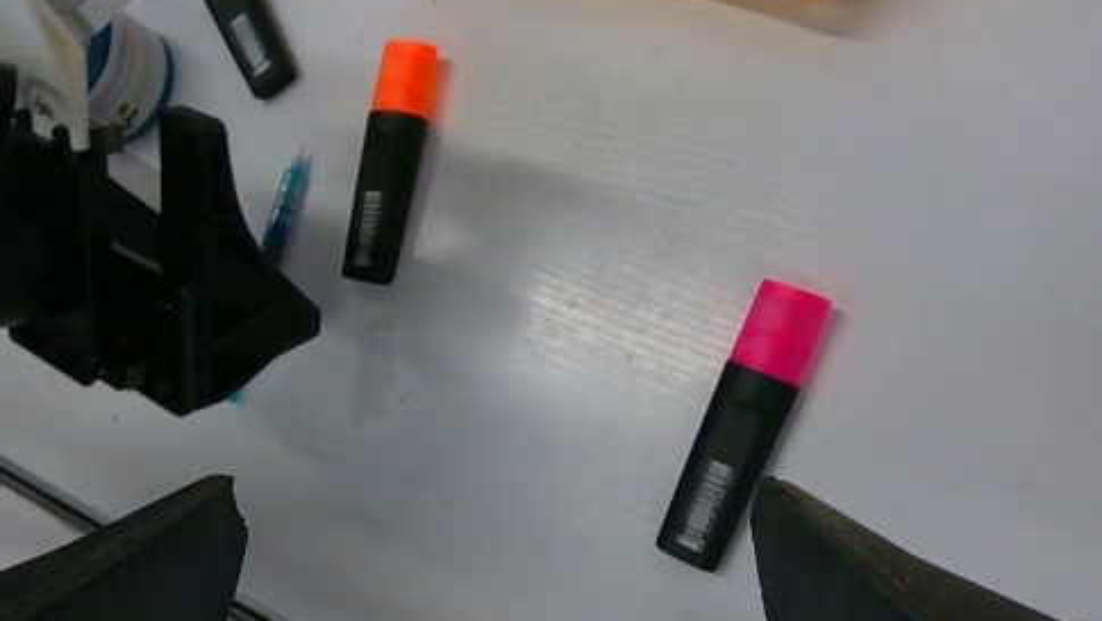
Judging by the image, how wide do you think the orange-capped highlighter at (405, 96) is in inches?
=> 1.0 in
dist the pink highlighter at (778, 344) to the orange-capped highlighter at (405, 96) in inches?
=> 7.5 in
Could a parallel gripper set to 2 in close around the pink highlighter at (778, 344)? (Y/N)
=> Y
